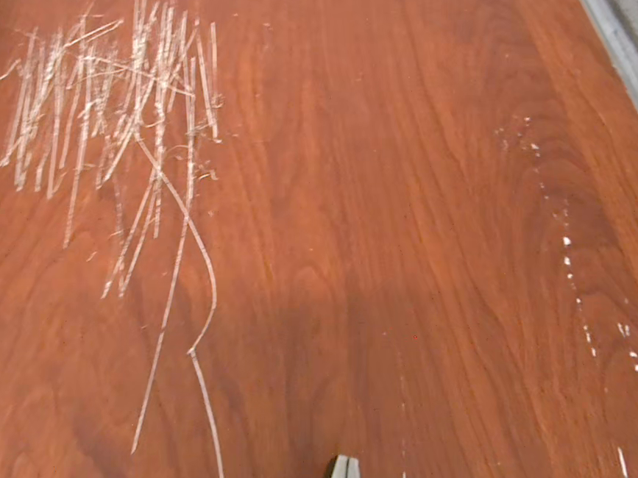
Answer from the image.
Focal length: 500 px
<question>depth of the surface at (295, 374)</question>
<answer>Maybe 0.212 meters.</answer>
<question>Please report the distance between the lens and the surface at (637, 140).</question>
<answer>0.337 meters, roughly.</answer>
<question>How far is it from the surface at (502, 330) over to the surface at (302, 355)?</question>
<answer>0.096 meters</answer>
<question>How far back from the lens is the surface at (302, 355)?</question>
<answer>Approximately 0.218 meters.</answer>
<question>Measured from the camera, is the surface at (502, 330) farther than the surface at (247, 55)? True or false?</question>
<answer>False.</answer>
